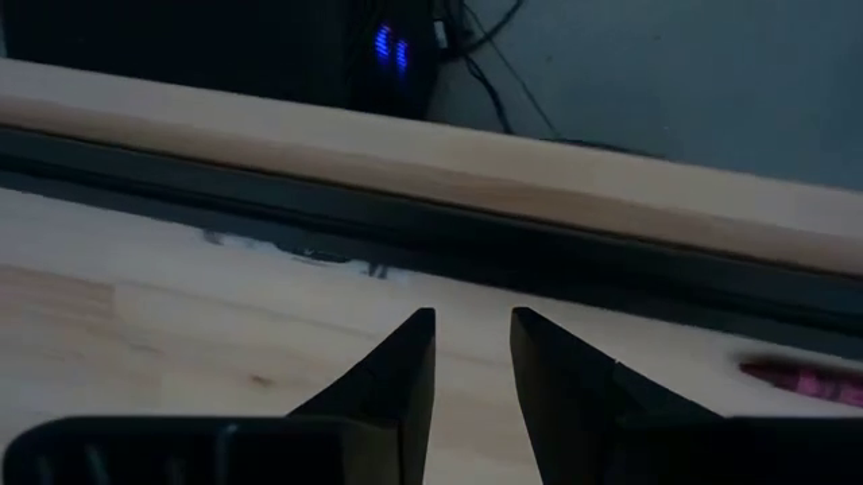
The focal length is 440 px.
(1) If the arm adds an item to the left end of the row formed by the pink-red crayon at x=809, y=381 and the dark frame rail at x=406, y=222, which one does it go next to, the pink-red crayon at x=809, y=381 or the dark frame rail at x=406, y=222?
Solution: the dark frame rail
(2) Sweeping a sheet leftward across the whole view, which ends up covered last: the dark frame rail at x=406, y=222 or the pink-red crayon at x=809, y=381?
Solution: the dark frame rail
